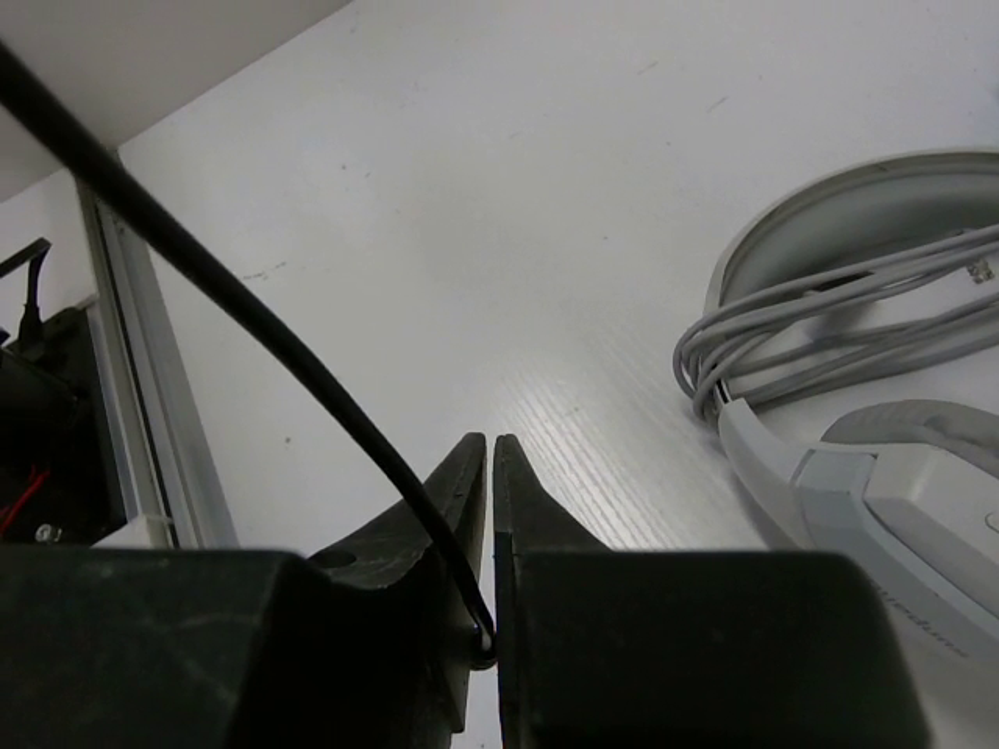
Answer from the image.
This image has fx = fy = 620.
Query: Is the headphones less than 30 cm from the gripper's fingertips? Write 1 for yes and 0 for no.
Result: 1
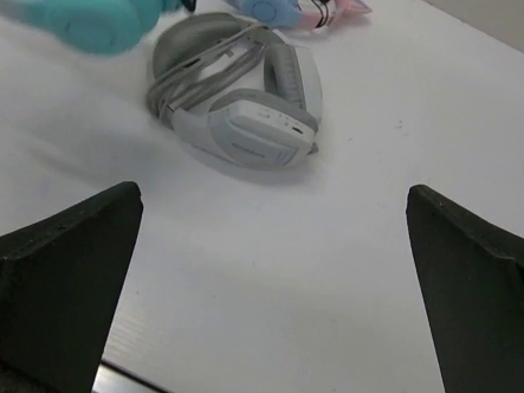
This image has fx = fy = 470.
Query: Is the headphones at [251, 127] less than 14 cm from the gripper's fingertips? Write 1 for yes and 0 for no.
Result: 0
